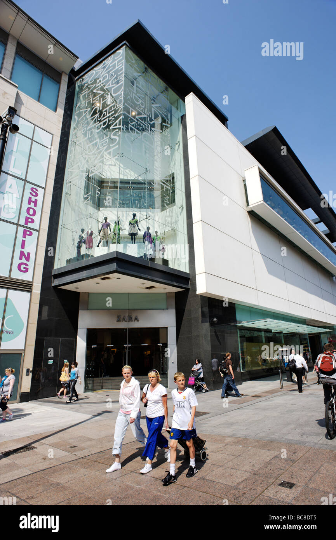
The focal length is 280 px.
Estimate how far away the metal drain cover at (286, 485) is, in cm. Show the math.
Edge pixels: (279, 483), (293, 486)
Real size ≈ 19.9 cm
Size in pixels = √((293 - 279)² + (486 - 483)²) = 14 px
Depth = focal length · real size / size in pixels = 280 · 19.9 / 14 = 398.0 cm
